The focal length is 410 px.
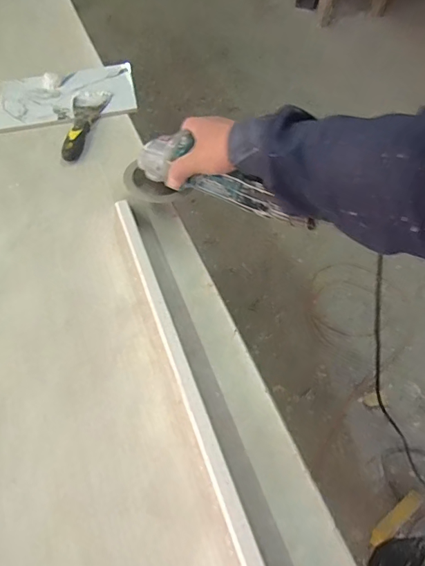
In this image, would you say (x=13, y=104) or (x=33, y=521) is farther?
(x=13, y=104)

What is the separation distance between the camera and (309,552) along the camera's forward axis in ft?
1.256

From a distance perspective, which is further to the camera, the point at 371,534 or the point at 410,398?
the point at 410,398

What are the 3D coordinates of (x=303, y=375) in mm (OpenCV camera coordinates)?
(308, 311, 1401)

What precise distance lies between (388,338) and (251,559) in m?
1.301

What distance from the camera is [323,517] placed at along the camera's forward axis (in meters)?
0.396

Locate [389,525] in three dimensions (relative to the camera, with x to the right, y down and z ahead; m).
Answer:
(0.479, 0.656, 1.145)

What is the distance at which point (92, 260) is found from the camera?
57.4 cm

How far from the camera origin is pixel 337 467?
1.240 metres

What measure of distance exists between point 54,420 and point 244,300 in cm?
113.2

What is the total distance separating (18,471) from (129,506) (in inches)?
4.88

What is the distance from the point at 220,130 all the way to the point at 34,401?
38.9 cm

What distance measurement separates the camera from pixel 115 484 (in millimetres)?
416

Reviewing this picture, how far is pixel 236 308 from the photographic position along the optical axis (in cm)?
151.6

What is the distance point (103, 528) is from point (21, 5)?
4.262ft

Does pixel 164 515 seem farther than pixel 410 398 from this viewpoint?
No

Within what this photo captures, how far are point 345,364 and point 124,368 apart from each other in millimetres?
1109

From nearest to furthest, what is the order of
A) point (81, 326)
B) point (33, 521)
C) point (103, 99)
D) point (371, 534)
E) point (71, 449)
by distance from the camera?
point (33, 521) → point (71, 449) → point (81, 326) → point (103, 99) → point (371, 534)

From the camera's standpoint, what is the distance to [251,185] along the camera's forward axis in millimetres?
504

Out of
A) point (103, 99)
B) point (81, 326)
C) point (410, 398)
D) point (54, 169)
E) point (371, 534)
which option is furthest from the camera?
point (410, 398)

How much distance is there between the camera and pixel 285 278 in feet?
5.469

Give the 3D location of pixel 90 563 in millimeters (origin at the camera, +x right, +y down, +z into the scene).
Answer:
(-111, 254, 381)

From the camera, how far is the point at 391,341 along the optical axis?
58.73 inches
